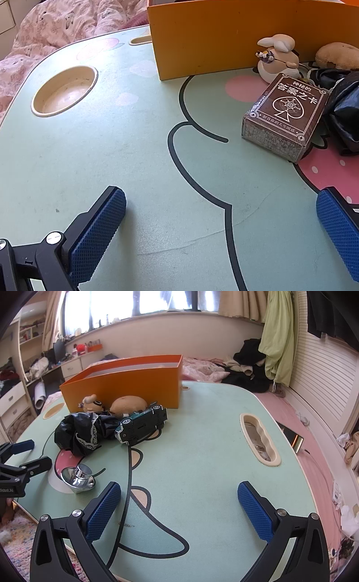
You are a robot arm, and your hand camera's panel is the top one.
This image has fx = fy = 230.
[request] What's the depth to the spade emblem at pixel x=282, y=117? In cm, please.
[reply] Around 12.5 cm.
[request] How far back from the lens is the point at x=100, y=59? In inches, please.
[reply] Around 9.4 in.
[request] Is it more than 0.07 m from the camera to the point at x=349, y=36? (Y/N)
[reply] Y.
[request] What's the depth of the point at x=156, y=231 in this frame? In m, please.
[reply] Around 0.119 m.
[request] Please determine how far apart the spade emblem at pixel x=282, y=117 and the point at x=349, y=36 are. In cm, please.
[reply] Around 14.2 cm.
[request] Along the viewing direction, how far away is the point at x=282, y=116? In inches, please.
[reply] Around 5.0 in.
